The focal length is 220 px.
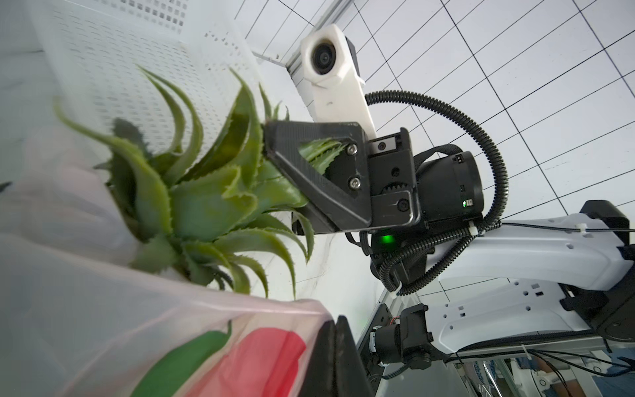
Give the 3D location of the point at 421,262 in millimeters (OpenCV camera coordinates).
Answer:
(100, 63, 241)

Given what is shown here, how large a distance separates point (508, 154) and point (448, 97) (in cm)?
19.0

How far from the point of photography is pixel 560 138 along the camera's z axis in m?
0.48

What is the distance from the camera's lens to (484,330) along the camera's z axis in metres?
0.34

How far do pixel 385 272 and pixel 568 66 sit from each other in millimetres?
585

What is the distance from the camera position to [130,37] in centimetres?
34.7

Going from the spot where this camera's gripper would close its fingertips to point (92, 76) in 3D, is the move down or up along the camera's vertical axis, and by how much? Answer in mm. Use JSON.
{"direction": "up", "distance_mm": 197}

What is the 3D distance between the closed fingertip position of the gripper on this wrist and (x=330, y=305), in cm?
37.7

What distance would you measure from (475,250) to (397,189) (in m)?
0.17

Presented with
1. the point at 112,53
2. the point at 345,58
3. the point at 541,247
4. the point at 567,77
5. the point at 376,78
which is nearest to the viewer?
the point at 345,58

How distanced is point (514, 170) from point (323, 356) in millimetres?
650

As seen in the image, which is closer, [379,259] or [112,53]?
[379,259]

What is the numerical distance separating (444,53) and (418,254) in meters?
0.55

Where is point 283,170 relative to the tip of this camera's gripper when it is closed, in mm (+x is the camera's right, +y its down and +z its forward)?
(-19, -62, 1)

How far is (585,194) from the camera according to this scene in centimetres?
48.0

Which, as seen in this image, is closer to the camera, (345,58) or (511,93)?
(345,58)

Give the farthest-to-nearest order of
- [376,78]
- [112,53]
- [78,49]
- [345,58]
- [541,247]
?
[376,78] → [112,53] → [78,49] → [541,247] → [345,58]

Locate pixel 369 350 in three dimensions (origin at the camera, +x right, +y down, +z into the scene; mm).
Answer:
(83, 290, 458)

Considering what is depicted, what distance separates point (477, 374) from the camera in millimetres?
684

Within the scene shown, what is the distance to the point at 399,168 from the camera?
150mm

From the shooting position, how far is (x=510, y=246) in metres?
0.24

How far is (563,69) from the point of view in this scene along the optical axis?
0.46 metres

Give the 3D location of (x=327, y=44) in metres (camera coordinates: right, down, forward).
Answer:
(-0.001, -0.108, 0.165)

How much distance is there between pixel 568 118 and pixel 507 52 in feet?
0.61

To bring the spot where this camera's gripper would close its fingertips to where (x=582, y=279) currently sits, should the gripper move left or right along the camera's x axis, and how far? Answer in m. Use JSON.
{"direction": "right", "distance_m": 0.266}

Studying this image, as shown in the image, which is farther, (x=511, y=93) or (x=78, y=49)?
(x=511, y=93)

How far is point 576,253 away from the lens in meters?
0.23
